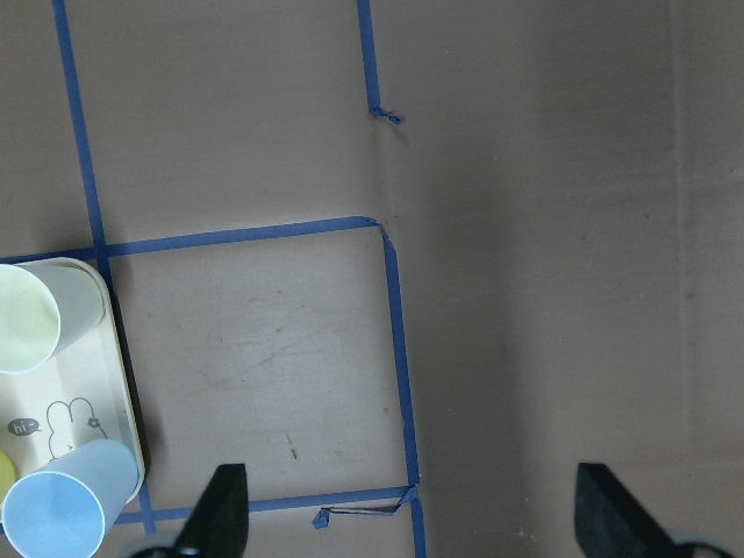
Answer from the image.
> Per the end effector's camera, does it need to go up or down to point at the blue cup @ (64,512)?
Down.
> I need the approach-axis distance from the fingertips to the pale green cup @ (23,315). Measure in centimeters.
Approximately 29.2 cm.
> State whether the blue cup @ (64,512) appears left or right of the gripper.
Left.
